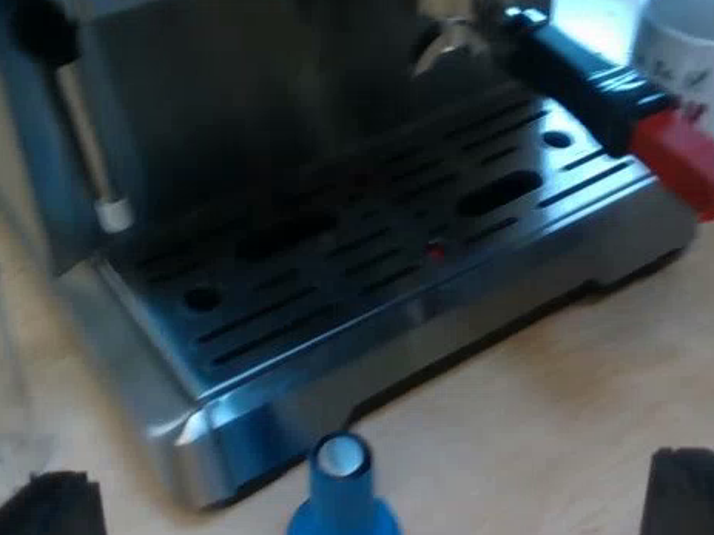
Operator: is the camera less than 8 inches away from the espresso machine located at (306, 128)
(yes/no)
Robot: no
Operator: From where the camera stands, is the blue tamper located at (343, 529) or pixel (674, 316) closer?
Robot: the blue tamper located at (343, 529)
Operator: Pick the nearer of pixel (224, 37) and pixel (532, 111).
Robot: pixel (224, 37)
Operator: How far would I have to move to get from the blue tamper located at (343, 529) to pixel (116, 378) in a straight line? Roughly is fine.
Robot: around 5 inches
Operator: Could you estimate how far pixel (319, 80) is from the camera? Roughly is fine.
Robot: around 19 inches
